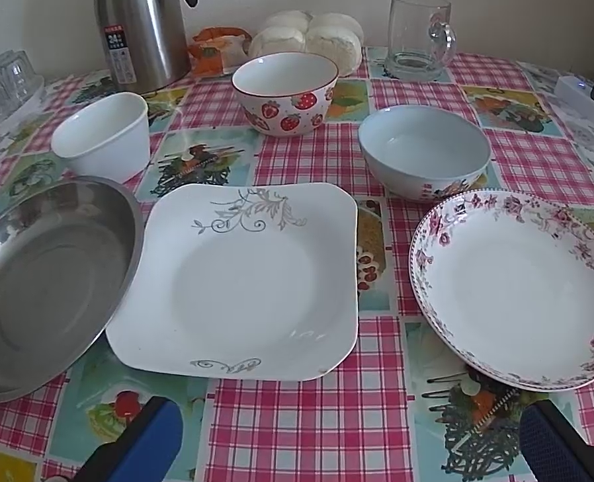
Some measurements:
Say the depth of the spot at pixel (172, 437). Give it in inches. It's 3.8 in away.
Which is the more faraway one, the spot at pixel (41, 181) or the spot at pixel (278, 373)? Probably the spot at pixel (41, 181).
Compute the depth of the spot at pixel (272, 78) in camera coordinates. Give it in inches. Roughly 18.0 in.
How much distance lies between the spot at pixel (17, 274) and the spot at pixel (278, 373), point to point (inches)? Close to 11.7 in.
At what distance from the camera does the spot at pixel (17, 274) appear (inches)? Maybe 13.4 in.
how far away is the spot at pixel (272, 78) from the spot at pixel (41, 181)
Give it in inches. Close to 12.4 in.
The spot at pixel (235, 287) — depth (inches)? Estimated at 11.9 in.
